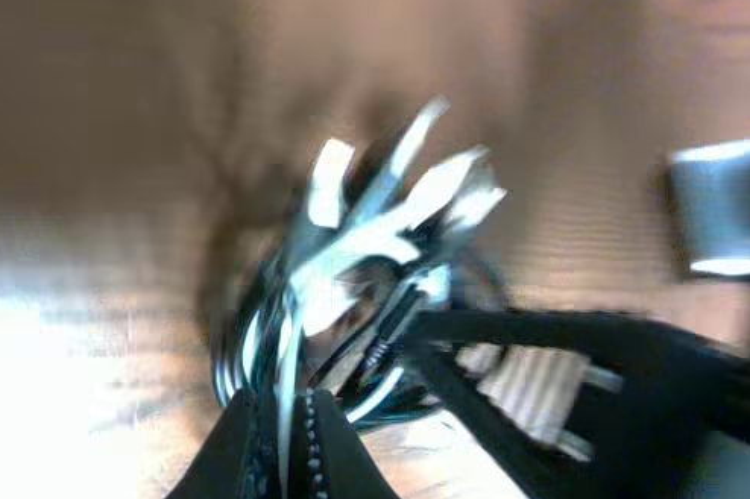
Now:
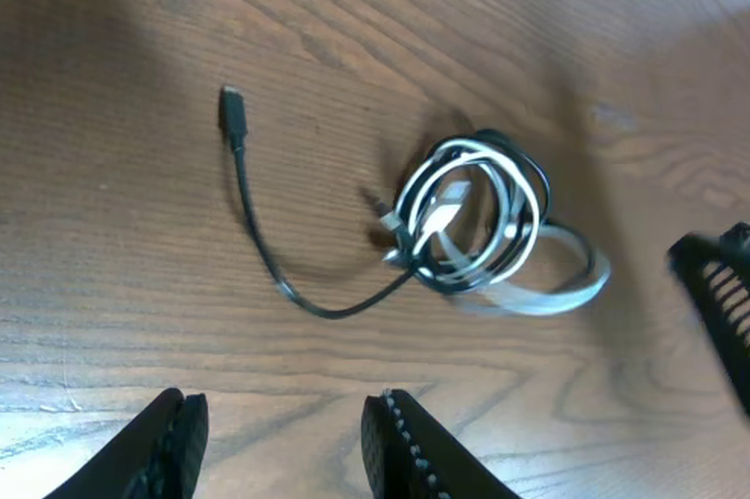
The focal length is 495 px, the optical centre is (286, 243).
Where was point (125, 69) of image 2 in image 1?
out of view
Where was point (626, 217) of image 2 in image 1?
[693, 120]
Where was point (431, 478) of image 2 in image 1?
on the gripper
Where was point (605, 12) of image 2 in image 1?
out of view
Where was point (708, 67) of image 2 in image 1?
out of view
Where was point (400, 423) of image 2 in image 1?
on the gripper
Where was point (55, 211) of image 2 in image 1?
out of view
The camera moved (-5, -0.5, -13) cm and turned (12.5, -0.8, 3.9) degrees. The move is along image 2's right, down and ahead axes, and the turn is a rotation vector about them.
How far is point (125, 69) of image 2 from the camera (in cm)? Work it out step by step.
Same point in image 1: out of view, so can't triangulate
Depth by eye ≈ 21.1 cm
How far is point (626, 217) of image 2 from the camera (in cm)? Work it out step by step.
Same point in image 1: (693, 120)
Lens distortion: small
Corrected for the turn = (693, 120) rotated by (-12.5, 0.8, -3.9) degrees = (685, 203)
Shift in x = 685 - 626 = 59 px
Pixels from centre = 685 - 286 = 399 px
Depth = (focal length × move right - pixels from centre × move ahead) / shift = (495 × (-5) - 399 × (-13)) / 59 = (-2475 - (-5187)) / 59 = 2712 / 59 = 46.0 cm
